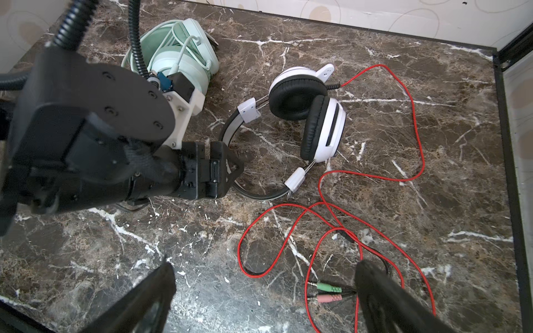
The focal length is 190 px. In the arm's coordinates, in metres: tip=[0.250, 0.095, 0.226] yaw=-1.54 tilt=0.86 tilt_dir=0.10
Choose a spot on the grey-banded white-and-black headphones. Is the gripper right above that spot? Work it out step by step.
Grey-banded white-and-black headphones: at (298, 100)
Going straight down, the gripper lands at: (274, 253)
Gap right in the picture ~ 0.047 m
Gap up in the picture ~ 0.219 m
Picture right, in the arm's axes = (cos(yaw), sin(yaw)) = (cos(-1.54), sin(-1.54)) = (0.031, -1.000)
Picture up, in the arm's axes = (-sin(yaw), cos(yaw)) = (1.000, 0.031)
Move = gap right * picture right + gap up * picture up = 0.047 * (0.031, -1.000) + 0.219 * (1.000, 0.031) = (0.220, -0.040) m
Target = tip + move = (0.250, 0.095) + (0.220, -0.040) = (0.470, 0.055) m
Distance to move = sqrt(0.220**2 + (-0.040)**2) = 0.224 m
Lined up (within 0.02 m)? 0.224 >= 0.02, so no
